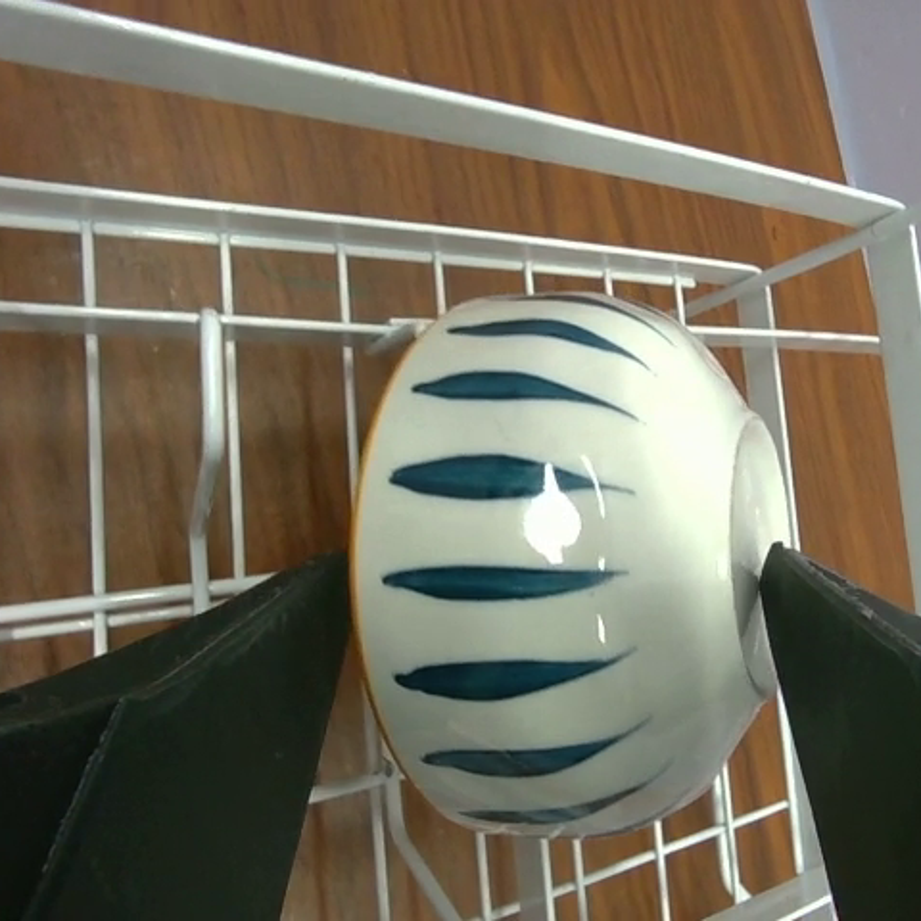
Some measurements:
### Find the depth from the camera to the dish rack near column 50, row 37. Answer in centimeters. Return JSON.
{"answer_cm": 10.4}

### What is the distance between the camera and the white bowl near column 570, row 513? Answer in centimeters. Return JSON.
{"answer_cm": 11.1}

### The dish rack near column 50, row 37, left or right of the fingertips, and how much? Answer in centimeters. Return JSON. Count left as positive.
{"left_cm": 7.0}

